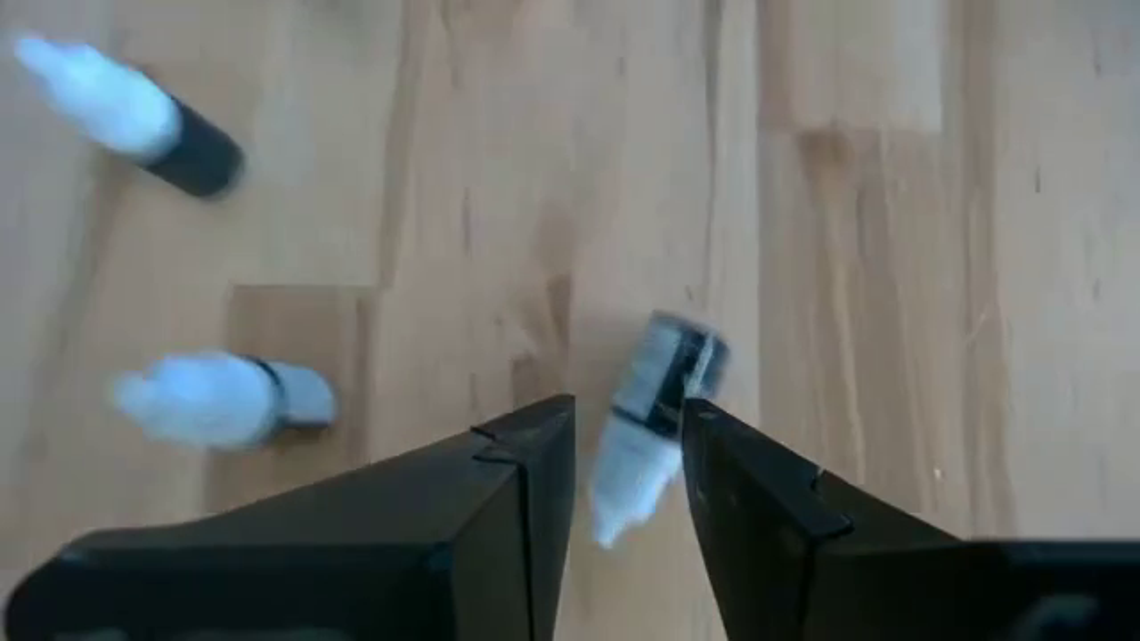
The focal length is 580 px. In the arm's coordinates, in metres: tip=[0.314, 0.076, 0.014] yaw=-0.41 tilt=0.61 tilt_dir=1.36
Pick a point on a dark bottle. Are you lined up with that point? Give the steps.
Dark bottle: pixel (663, 373)
Spot straight below the gripper: (637, 423)
Error right in the picture ~ 0.005 m
Error up in the picture ~ 0.010 m
Picture right, in the arm's axes = (cos(yaw), sin(yaw)) = (cos(-0.41), sin(-0.41)) = (0.917, -0.399)
Picture up, in the arm's axes = (-sin(yaw), cos(yaw)) = (0.399, 0.917)
Move = error right * picture right + error up * picture up = 0.005 * (0.917, -0.399) + 0.010 * (0.399, 0.917) = (0.009, 0.007) m
Target = tip + move = (0.314, 0.076) + (0.009, 0.007) = (0.323, 0.083) m
Length of the move = sqrt(0.009**2 + 0.007**2) = 0.011 m
Lined up (within 0.02 m)? 0.011 < 0.02, so yes
